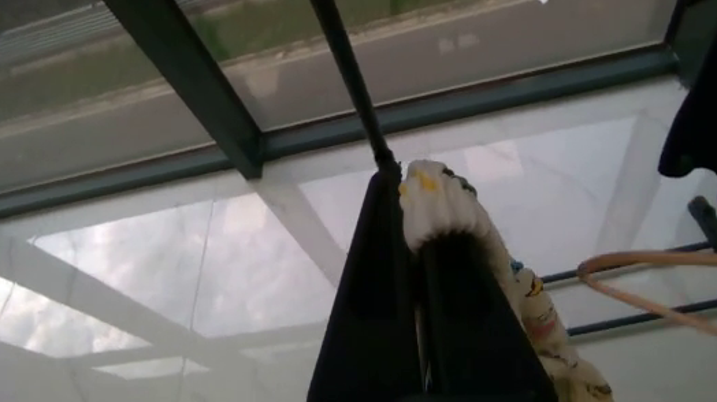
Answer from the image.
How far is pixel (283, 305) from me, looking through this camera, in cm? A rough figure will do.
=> approx. 123 centimetres
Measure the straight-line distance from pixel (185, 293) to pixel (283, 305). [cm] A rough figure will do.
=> approx. 31 centimetres
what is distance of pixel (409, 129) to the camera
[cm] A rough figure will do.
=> approx. 141 centimetres
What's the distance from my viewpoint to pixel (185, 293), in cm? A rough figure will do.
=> approx. 130 centimetres
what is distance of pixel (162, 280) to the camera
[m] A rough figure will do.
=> approx. 1.33 metres
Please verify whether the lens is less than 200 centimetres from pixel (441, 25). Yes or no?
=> yes
